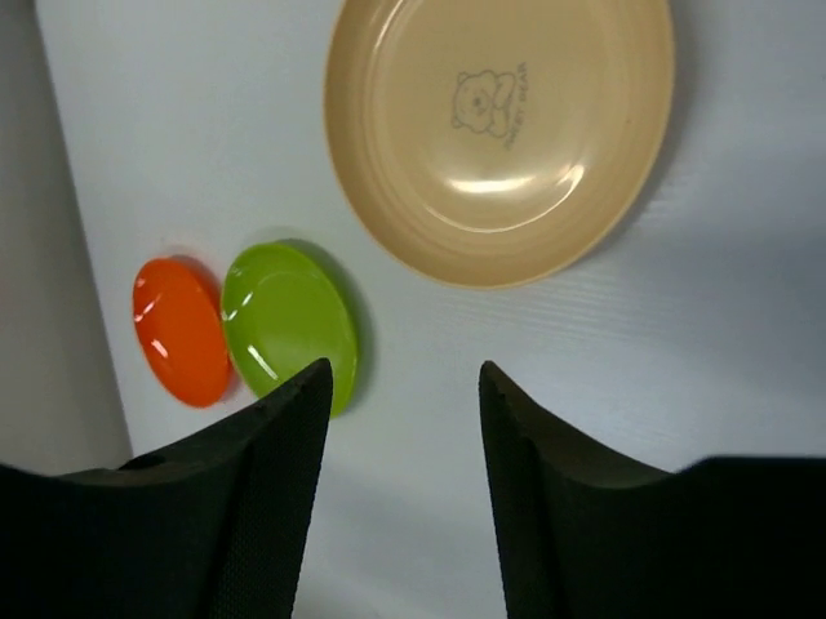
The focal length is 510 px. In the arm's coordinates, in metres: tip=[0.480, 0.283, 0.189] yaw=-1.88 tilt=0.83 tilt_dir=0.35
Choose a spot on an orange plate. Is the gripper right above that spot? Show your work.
Orange plate: pixel (173, 299)
Where the gripper would land: (581, 280)
Error right in the image ~ -0.388 m
Error up in the image ~ -0.061 m
Image right, in the arm's axes = (cos(yaw), sin(yaw)) = (cos(-1.88), sin(-1.88)) = (-0.304, -0.953)
Image up, in the arm's axes = (-sin(yaw), cos(yaw)) = (0.953, -0.304)
Move = error right * image right + error up * image up = -0.388 * (-0.304, -0.953) + (-0.061) * (0.953, -0.304) = (0.060, 0.388) m
Target = tip + move = (0.480, 0.283) + (0.060, 0.388) = (0.540, 0.671) m
Length of the move = sqrt(0.060**2 + 0.388**2) = 0.393 m
Lined up (within 0.02 m)? 0.393 >= 0.02, so no
